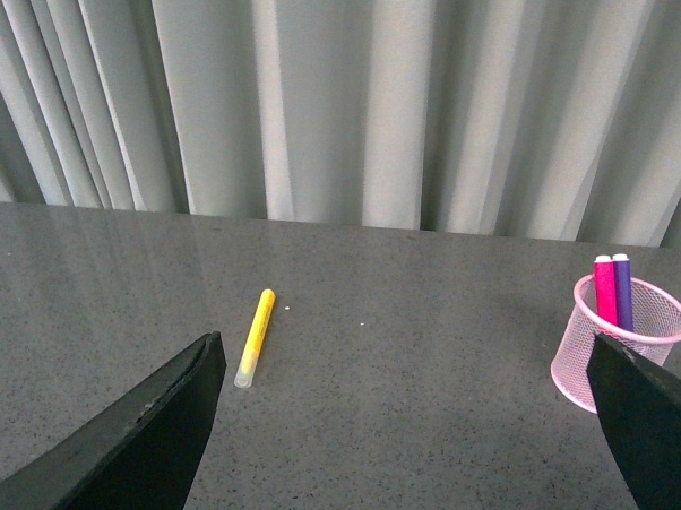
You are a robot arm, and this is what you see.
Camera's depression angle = 31°
